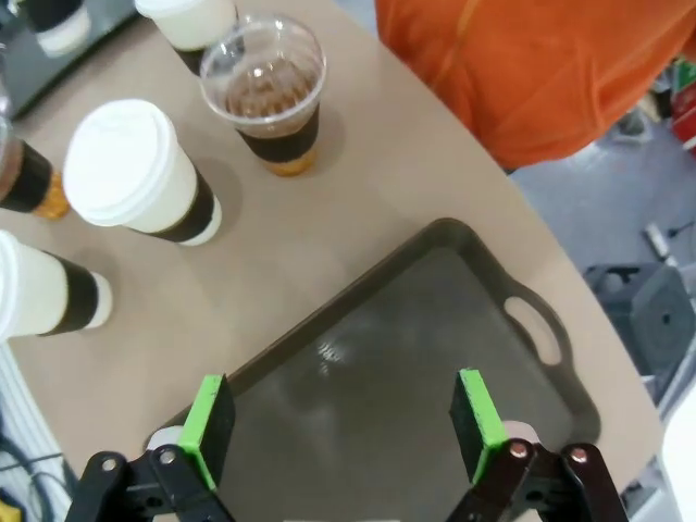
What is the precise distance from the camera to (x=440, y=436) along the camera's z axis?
349 mm

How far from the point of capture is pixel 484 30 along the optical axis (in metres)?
0.325

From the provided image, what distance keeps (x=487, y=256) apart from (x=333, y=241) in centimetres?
14.7

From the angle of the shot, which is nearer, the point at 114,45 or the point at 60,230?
the point at 60,230

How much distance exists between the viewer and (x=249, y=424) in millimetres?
350

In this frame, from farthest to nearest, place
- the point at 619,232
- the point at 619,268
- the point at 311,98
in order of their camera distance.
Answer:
the point at 619,232, the point at 619,268, the point at 311,98

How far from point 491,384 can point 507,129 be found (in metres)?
0.294

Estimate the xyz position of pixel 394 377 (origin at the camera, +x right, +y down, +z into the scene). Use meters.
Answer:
(0.042, 0.098, 0.357)

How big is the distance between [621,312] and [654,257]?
74.2 cm

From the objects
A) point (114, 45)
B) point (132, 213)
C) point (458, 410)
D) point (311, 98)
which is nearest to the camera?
point (458, 410)

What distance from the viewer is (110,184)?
8.40 inches

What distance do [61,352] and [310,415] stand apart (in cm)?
29.6

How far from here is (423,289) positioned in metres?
0.368

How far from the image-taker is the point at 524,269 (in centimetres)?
37.4

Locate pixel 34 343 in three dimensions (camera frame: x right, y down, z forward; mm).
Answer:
(-379, 85, 361)

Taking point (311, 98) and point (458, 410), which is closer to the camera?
point (458, 410)

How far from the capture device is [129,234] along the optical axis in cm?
37.8

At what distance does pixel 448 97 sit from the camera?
44.6 centimetres

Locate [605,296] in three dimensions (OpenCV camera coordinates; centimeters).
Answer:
(77.4, 7.3, 101.9)

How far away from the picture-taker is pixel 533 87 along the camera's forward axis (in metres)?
0.344

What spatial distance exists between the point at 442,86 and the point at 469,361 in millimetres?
324

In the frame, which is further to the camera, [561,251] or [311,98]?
[561,251]

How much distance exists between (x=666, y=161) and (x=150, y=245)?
2.090 metres
